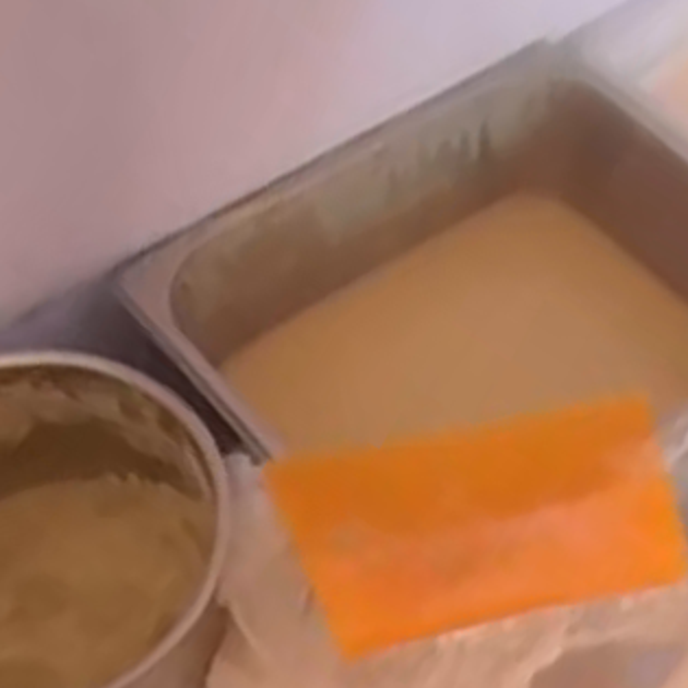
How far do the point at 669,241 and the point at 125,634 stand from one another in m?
0.423

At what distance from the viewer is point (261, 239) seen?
2.642 feet

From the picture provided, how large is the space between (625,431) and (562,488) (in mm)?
46

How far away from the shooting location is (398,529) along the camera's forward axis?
639 millimetres

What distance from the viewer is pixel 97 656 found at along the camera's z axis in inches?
26.44

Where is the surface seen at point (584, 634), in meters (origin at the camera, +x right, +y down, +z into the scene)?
(0.126, 0.153, 0.720)

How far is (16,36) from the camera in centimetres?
72.0

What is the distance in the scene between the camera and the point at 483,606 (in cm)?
62.8

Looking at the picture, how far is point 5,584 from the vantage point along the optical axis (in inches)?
28.45

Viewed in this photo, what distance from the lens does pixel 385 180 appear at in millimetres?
844

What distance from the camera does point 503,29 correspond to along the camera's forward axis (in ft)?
6.259

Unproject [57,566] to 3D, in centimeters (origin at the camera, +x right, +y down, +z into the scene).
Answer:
(-14.5, 11.4, 72.6)

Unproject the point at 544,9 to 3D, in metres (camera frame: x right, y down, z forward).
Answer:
(0.275, -0.455, 1.904)

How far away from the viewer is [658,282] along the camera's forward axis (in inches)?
35.46
